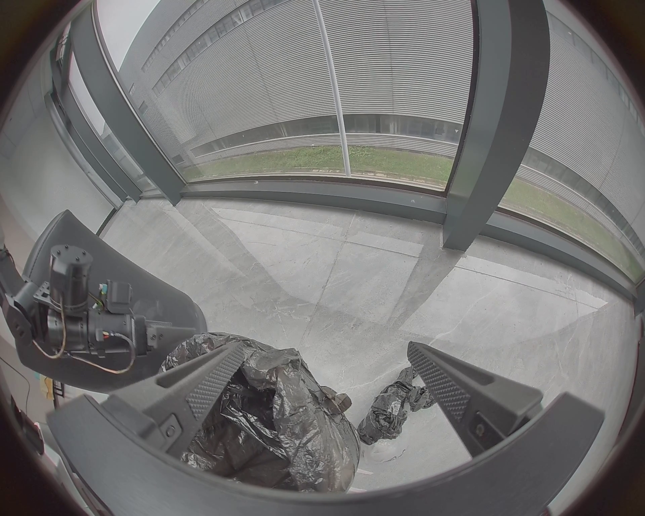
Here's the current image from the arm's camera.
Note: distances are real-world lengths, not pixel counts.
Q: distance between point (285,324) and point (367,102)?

About 21.6 in.

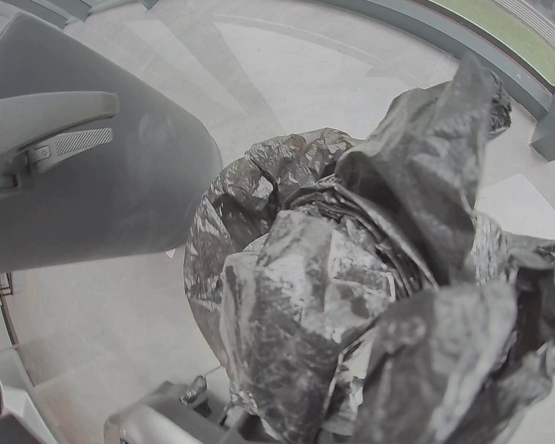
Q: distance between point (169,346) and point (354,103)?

About 29.5 in.

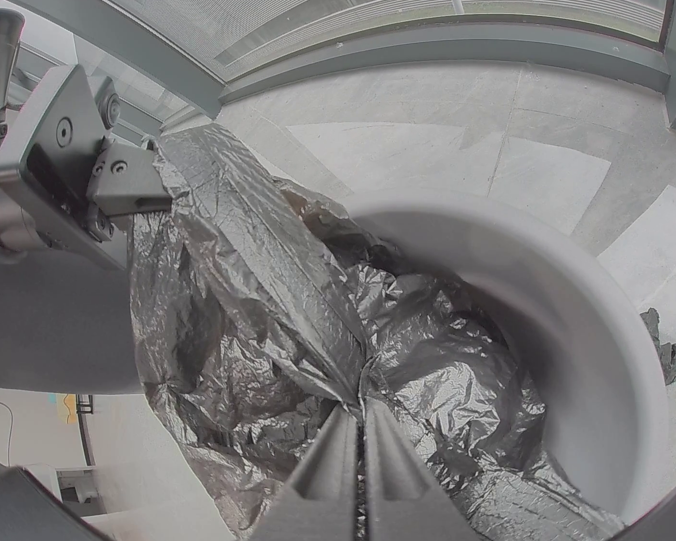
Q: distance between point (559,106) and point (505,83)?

About 4.1 in.

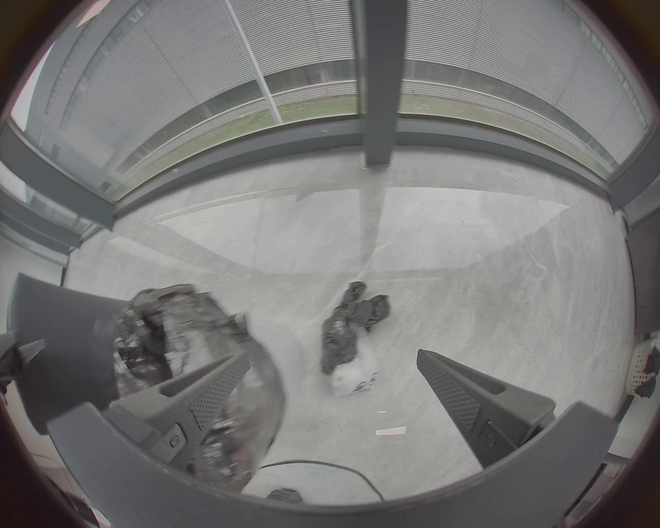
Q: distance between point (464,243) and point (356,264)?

About 9.9 in.

